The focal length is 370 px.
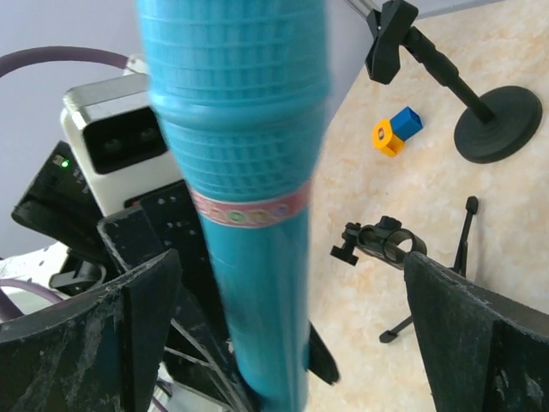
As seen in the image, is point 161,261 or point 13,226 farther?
point 13,226

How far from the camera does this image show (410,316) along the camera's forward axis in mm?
445

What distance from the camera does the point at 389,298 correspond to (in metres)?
0.49

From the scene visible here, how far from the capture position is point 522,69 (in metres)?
0.47

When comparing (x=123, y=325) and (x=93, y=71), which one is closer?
(x=123, y=325)

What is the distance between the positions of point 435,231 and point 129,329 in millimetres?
452

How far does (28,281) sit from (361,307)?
40.0cm

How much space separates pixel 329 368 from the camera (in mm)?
166

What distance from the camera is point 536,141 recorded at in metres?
0.41

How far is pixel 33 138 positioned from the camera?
0.72 metres

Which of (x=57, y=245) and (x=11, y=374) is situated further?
(x=57, y=245)

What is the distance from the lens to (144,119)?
0.18m

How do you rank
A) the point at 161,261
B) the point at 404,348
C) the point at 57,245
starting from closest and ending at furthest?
the point at 161,261
the point at 57,245
the point at 404,348

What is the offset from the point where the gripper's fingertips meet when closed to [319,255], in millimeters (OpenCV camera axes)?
(75, 68, 519)

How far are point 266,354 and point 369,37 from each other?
2.957 feet

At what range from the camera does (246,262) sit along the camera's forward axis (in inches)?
4.33

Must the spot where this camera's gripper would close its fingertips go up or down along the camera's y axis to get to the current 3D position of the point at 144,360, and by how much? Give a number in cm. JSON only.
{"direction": "down", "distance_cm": 2.5}

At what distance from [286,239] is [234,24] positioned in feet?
0.19

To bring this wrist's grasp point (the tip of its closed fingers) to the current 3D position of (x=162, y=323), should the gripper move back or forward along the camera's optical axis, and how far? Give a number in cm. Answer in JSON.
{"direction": "back", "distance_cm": 1.9}

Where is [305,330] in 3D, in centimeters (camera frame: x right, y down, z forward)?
(1.2, 4.8, 14.2)

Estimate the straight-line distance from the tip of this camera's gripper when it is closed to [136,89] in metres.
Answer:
0.11

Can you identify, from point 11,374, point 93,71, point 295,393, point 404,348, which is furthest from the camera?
point 93,71

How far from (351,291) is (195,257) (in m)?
0.40

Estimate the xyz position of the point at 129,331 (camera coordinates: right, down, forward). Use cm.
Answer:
(-4.0, 3.5, 10.5)

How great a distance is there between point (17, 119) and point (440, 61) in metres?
0.71

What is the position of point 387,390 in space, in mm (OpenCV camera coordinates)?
(137, 224, 436)

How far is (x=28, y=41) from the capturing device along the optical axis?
0.67 metres
